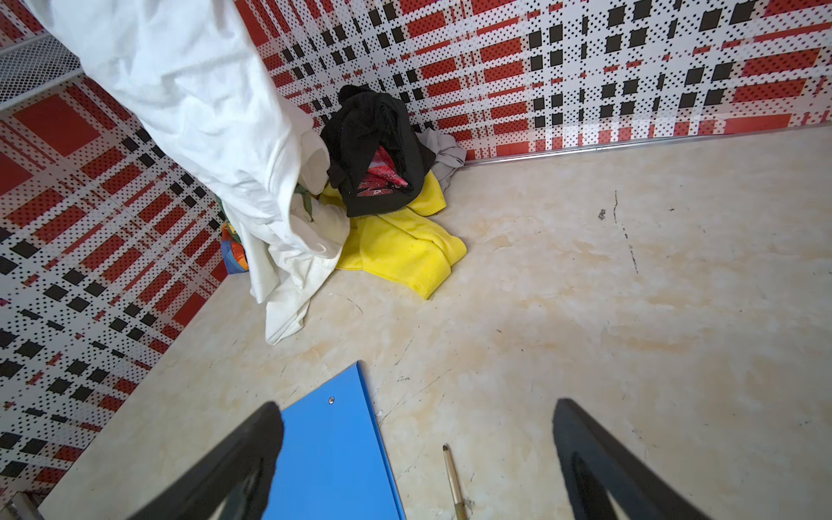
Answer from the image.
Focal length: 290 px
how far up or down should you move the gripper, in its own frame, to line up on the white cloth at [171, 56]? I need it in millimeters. In the gripper's frame, the vertical correction needed to align with the white cloth at [171, 56] is 118mm up.
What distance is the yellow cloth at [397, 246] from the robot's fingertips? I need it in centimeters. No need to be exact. 38cm.
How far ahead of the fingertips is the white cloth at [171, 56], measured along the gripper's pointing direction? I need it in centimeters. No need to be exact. I'd say 25cm.
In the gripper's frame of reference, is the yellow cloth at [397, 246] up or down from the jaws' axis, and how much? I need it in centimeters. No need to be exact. In the gripper's frame, the vertical correction needed to align with the yellow cloth at [397, 246] is 11cm down.
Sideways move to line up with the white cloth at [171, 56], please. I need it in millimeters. 222mm left to line up with the white cloth at [171, 56].
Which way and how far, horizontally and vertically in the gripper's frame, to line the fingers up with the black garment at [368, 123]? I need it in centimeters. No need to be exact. The sideways and vertical offset from the gripper's axis to the black garment at [368, 123] is 8cm left and 5cm up.
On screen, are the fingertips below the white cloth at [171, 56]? Yes.
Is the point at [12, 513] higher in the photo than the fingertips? No.
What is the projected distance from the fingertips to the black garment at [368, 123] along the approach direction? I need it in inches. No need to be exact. 17in from the fingertips.
